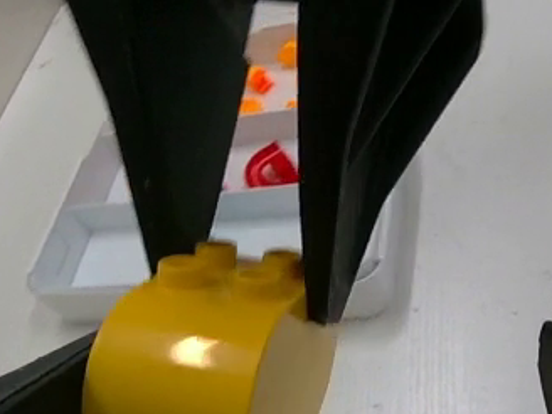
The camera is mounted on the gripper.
Of the surface at 357,374 and the surface at 228,187, the camera is closer to the surface at 357,374.
From where the picture was taken, the surface at 148,236 is about 5.7 inches away.
As for the surface at 500,219 and the surface at 263,308, the farther away is the surface at 500,219.
From the viewpoint of this photo, the surface at 472,196 is 17.9 inches away.
